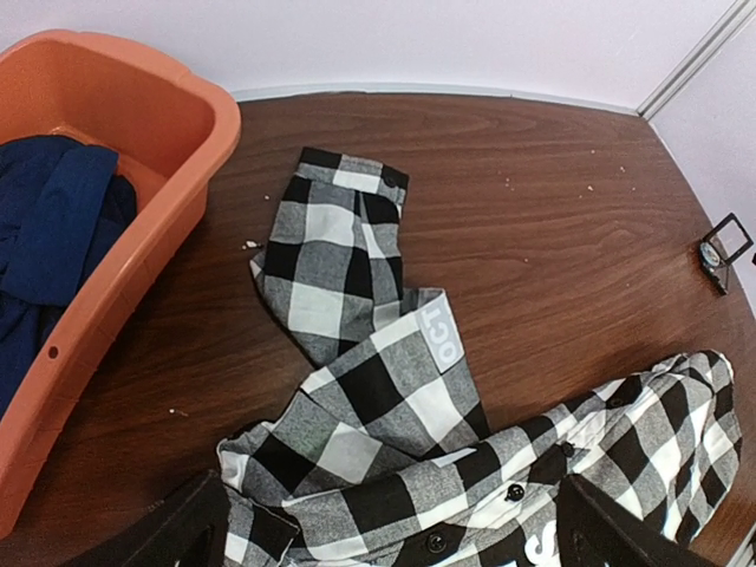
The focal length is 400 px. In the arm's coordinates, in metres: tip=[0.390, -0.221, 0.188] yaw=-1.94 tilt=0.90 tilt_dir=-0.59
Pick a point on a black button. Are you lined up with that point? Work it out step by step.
Black button: pixel (437, 542)
Spot straight below the gripper: (324, 482)
Error right in the image ≈ 0.066 m
Error up in the image ≈ -0.038 m
Image right, in the arm's axes = (cos(yaw), sin(yaw)) = (cos(-1.94), sin(-1.94)) = (-0.361, -0.933)
Image up, in the arm's axes = (-sin(yaw), cos(yaw)) = (0.933, -0.361)
Move = error right · image right + error up · image up = 0.066 · (-0.361, -0.933) + (-0.038) · (0.933, -0.361) = (-0.059, -0.048) m
New position = tip + move = (0.390, -0.221) + (-0.059, -0.048) = (0.331, -0.269) m
Length of the move = √((-0.059)² + (-0.048)²) = 0.076 m
Lined up (within 0.02 m)? 0.076 ≥ 0.02, so no
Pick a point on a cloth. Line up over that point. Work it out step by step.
Cloth: pixel (392, 406)
Spot straight below the gripper: (324, 482)
Error right in the image ≈ 0.042 m
Error up in the image ≈ 0.053 m
Image right, in the arm's axes = (cos(yaw), sin(yaw)) = (cos(-1.94), sin(-1.94)) = (-0.361, -0.933)
Image up, in the arm's axes = (-sin(yaw), cos(yaw)) = (0.933, -0.361)
Move = error right · image right + error up · image up = 0.042 · (-0.361, -0.933) + 0.053 · (0.933, -0.361) = (0.034, -0.058) m
New position = tip + move = (0.390, -0.221) + (0.034, -0.058) = (0.424, -0.279) m
Length of the move = √(0.034² + (-0.058)²) = 0.067 m
Already lined up (within 0.02 m)? 0.067 ≥ 0.02, so no
